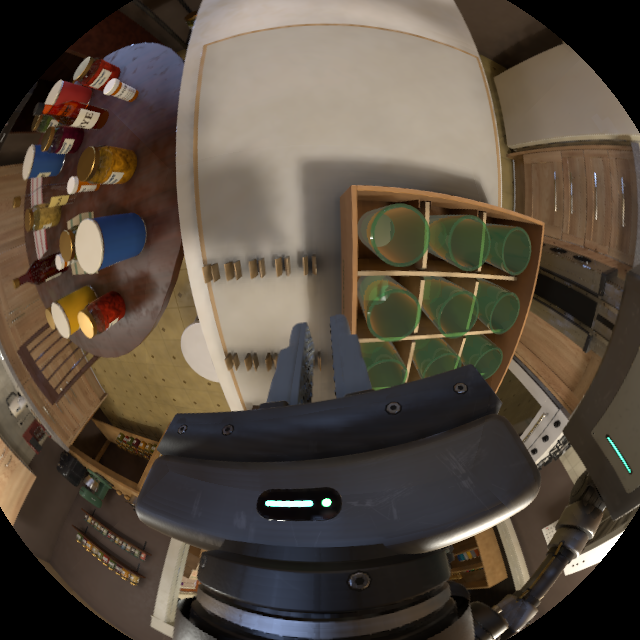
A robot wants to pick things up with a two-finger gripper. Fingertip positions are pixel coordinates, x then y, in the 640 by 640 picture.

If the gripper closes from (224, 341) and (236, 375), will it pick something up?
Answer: Yes

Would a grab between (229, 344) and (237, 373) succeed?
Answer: Yes

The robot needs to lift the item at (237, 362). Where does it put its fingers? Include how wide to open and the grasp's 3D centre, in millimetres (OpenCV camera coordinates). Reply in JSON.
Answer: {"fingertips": [[231, 374], [235, 342]], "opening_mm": 61, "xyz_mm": [-126, 57, 304]}

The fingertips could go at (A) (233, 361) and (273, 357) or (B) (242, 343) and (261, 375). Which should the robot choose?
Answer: B

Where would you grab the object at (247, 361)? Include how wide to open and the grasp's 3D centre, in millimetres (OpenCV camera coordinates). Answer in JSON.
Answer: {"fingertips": [[248, 340], [256, 376]], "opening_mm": 63, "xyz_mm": [-96, 56, 303]}

